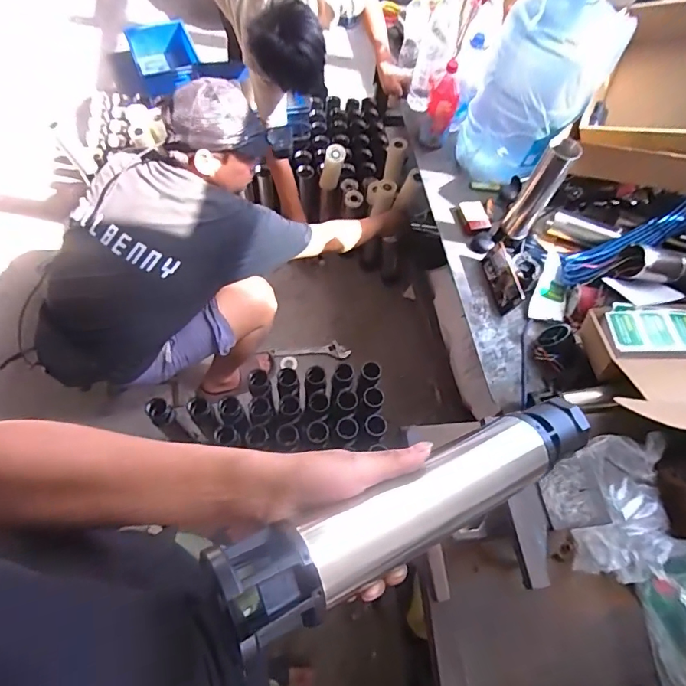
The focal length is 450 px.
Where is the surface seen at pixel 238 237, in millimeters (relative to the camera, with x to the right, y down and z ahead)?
(-255, -258, 1088)

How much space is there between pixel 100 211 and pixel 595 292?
114.8 cm

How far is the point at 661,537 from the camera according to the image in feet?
2.19

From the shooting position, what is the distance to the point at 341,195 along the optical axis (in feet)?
5.52

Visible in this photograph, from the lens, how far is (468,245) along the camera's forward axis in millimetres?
1162

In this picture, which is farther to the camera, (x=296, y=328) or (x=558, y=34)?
(x=296, y=328)

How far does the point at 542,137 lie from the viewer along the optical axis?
3.704 feet

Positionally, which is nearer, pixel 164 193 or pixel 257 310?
pixel 164 193

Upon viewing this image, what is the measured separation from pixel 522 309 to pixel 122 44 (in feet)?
7.84

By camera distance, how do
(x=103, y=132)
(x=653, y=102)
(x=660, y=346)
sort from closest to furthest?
(x=660, y=346)
(x=653, y=102)
(x=103, y=132)

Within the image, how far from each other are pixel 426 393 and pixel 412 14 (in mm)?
1207

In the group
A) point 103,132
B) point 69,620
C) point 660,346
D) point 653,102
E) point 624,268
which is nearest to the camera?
point 69,620

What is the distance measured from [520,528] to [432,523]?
28.3cm

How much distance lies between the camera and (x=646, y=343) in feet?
2.91

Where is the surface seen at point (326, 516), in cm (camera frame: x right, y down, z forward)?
(-1.2, 12.1, 31.4)

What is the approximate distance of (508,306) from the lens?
1.05m

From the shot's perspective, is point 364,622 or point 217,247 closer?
point 217,247

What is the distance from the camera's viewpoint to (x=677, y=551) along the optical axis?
656 mm

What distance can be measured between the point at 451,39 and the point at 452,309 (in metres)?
0.84

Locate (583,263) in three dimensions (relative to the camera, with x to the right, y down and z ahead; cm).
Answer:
(55.6, -18.5, 104.4)

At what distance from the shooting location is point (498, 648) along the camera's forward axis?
67.7 centimetres

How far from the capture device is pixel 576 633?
67.6 centimetres

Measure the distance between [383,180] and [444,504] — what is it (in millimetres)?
1412
